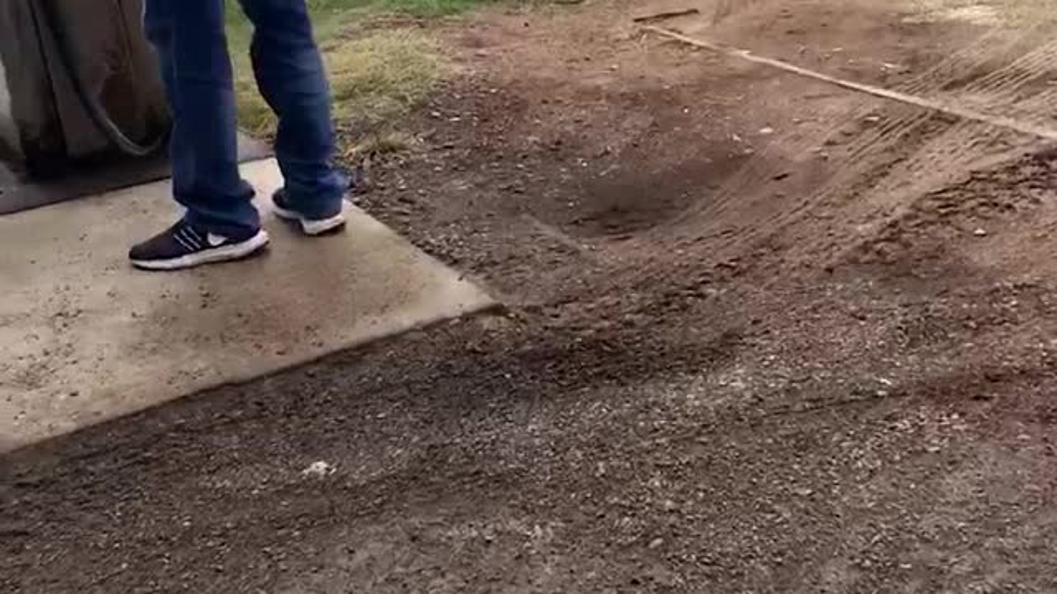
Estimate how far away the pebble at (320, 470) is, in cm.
265.4
